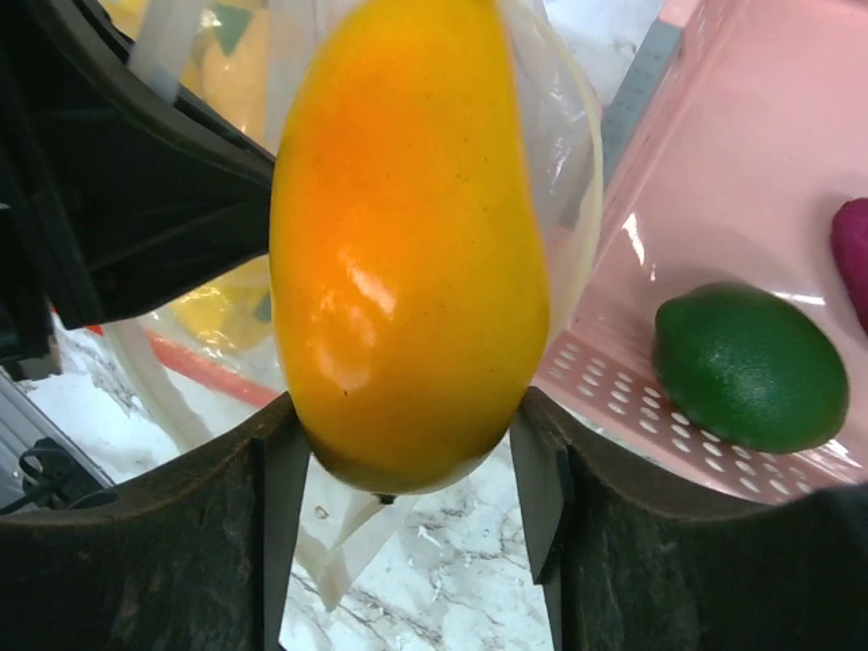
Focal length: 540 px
tool tip to the pink perforated basket located at (746, 155) along axis: 14.2 centimeters.
L/R of the pink perforated basket located at (746, 155) w.r.t. gripper: Right.
